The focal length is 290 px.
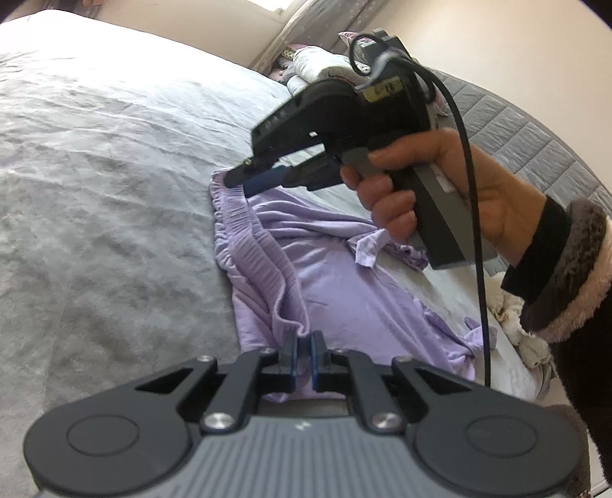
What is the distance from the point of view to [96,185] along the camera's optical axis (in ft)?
0.623

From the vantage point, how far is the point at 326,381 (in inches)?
4.03

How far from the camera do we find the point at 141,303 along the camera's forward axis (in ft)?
0.515

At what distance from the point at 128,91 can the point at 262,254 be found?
1.328 ft

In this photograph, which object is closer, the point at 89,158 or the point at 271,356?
the point at 271,356

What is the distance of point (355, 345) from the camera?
0.248m

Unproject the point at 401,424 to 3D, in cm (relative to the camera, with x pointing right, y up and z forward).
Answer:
(2.5, -3.8, 6.0)

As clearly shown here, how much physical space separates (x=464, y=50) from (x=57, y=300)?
206.4 cm

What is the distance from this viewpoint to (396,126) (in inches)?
7.03

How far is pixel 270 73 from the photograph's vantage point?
77.06 inches

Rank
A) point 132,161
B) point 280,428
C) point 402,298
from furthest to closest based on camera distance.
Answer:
point 402,298, point 132,161, point 280,428

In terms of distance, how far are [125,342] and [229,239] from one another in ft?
0.402

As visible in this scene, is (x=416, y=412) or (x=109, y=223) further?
(x=109, y=223)

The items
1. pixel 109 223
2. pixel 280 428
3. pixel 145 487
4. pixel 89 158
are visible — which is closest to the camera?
pixel 145 487

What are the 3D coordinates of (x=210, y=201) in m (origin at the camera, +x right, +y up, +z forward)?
(-0.092, 0.070, 0.272)

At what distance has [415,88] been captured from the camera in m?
0.147

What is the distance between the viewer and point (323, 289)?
0.279 metres

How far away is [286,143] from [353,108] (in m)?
0.059

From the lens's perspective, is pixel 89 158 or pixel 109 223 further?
pixel 89 158

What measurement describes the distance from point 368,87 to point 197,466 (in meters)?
0.219

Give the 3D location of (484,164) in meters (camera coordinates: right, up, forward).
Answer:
(0.127, 0.074, 0.160)

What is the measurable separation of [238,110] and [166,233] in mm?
481

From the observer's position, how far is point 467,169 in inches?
5.58
